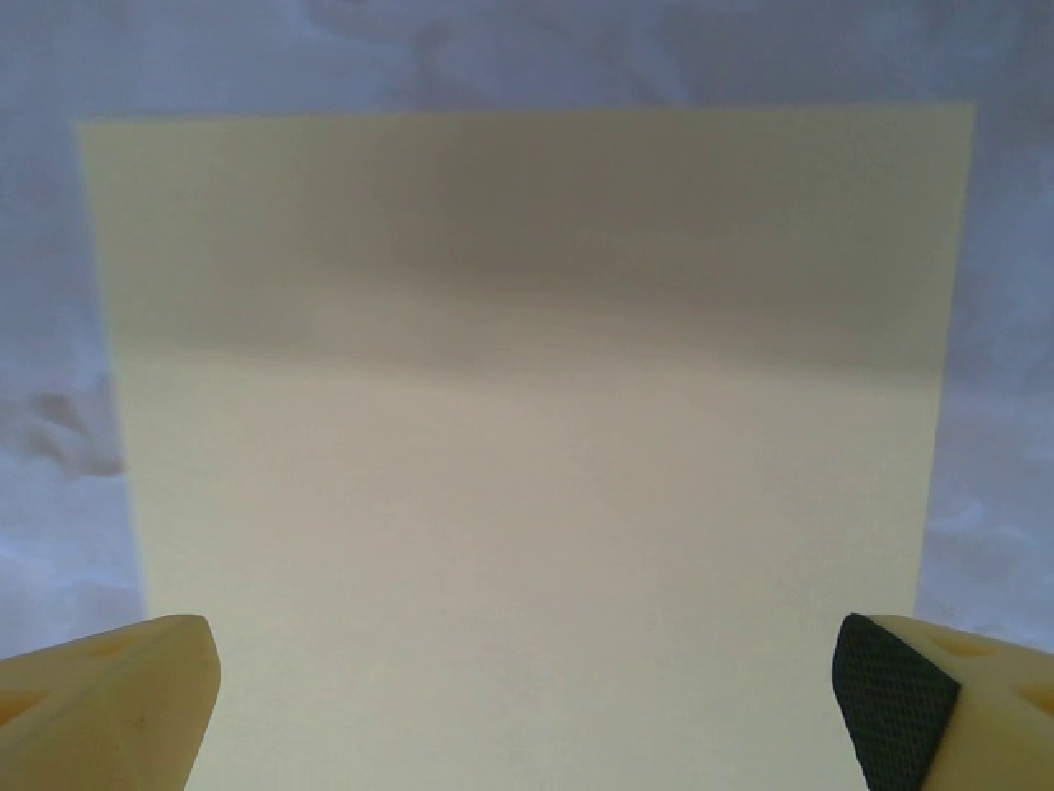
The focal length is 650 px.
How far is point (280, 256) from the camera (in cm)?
14.2
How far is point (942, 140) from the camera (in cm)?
13.3
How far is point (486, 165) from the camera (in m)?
0.137
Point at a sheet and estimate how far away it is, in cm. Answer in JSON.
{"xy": [527, 414], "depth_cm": 14.8}
